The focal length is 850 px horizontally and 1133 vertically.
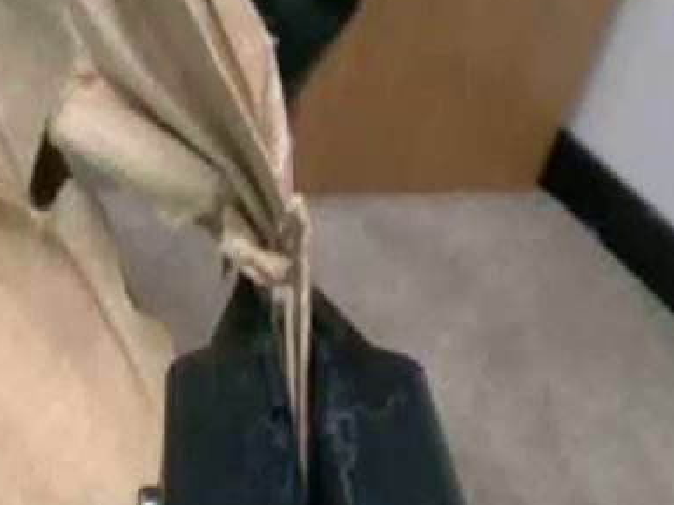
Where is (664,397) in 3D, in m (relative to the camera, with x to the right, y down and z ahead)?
(0.255, 0.088, 0.714)

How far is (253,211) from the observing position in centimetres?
13.2

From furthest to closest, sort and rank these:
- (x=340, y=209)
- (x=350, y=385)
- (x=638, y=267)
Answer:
(x=638, y=267) > (x=340, y=209) > (x=350, y=385)

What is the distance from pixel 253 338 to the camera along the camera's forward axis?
0.406ft

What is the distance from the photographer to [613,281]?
0.824 meters

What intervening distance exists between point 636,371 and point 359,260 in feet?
0.769

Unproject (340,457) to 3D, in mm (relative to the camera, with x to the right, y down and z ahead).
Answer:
(0, 19, 104)

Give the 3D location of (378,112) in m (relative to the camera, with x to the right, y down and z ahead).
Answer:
(0.032, -0.088, 0.742)

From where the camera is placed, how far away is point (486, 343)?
0.671 meters

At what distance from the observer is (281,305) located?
12.7cm

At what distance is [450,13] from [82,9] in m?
0.627

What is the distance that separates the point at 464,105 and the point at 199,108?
0.684 m

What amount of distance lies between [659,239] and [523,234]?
0.120 metres

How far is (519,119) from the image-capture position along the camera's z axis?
2.806 ft

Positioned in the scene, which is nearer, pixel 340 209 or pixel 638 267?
pixel 340 209

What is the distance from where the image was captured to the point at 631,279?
843 mm

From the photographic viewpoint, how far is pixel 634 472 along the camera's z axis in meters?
0.626

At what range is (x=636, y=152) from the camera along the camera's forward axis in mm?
855

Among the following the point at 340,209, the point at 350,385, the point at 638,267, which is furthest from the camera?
the point at 638,267

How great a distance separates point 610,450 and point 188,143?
1.819ft

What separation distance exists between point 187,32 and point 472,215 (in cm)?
70.4
